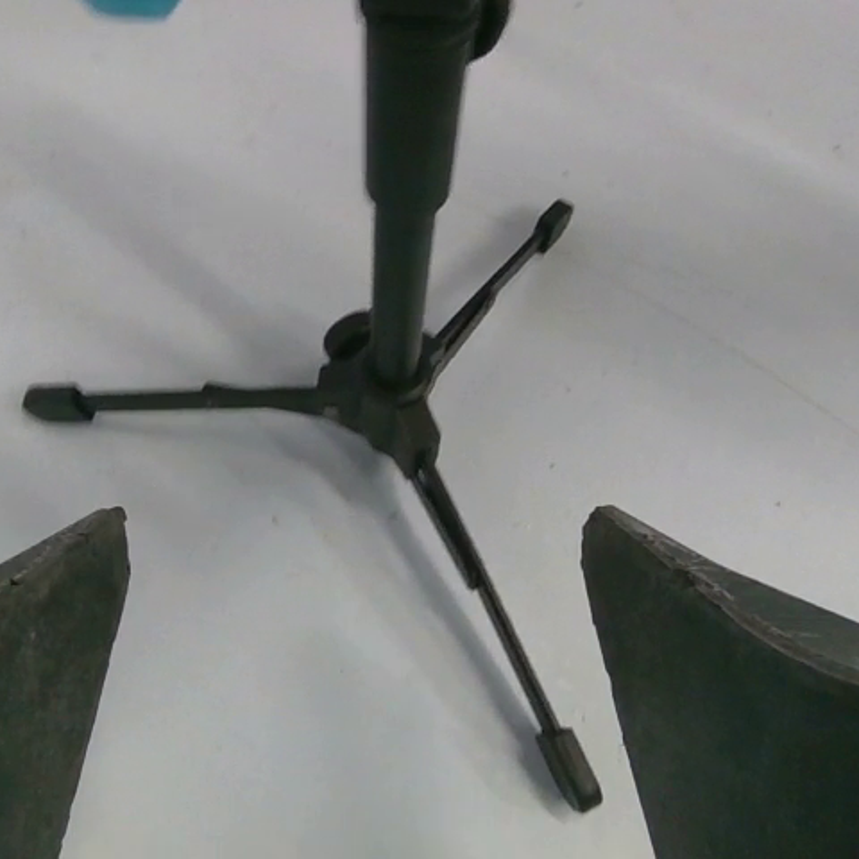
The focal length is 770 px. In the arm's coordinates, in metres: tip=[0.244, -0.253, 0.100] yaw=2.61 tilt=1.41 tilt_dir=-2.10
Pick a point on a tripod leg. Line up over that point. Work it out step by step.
Tripod leg: pixel (571, 770)
Going straight down, the gripper lands at: (362, 655)
Gap right in the image ≈ 0.057 m
Gap up in the image ≈ -0.032 m
Image right, in the arm's axes = (cos(yaw), sin(yaw)) = (cos(2.61), sin(2.61)) = (-0.862, 0.507)
Image up, in the arm's axes = (-sin(yaw), cos(yaw)) = (-0.507, -0.862)
Move = gap right * image right + gap up * image up = 0.057 * (-0.862, 0.507) + (-0.032) * (-0.507, -0.862) = (-0.033, 0.056) m
New position = tip + move = (0.244, -0.253) + (-0.033, 0.056) = (0.211, -0.197) m
Distance to move = sqrt((-0.033)^2 + 0.056^2) = 0.065 m
Lined up already (within 0.02 m)? 0.065 >= 0.02, so no
